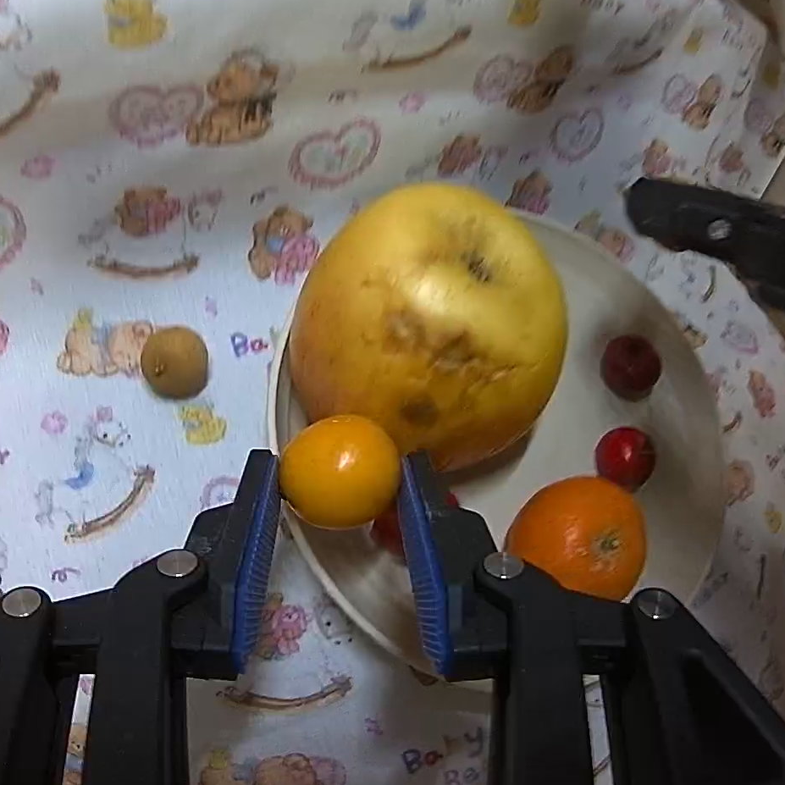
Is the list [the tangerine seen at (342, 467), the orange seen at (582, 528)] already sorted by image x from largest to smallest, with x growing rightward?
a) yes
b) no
b
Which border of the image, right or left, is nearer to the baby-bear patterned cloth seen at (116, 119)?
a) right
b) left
b
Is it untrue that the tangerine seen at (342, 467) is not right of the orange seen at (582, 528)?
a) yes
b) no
b
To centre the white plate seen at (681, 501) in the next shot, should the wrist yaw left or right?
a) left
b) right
b
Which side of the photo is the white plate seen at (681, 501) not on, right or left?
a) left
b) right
a
